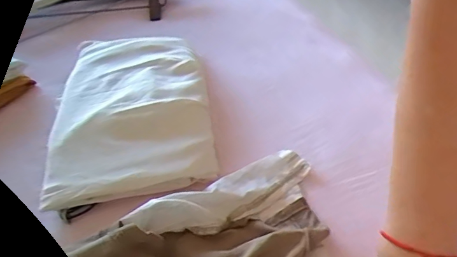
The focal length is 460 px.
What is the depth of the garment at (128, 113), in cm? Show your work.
Endpoints: (45, 161), (218, 162)
Real span ~ 19.7 cm
Span in the image = sqrt((218 - 45)**2 + (162 - 161)**2) = 173 px
Depth = focal length * real span / span in the image = 460 * 19.7 / 173 = 52.4 cm
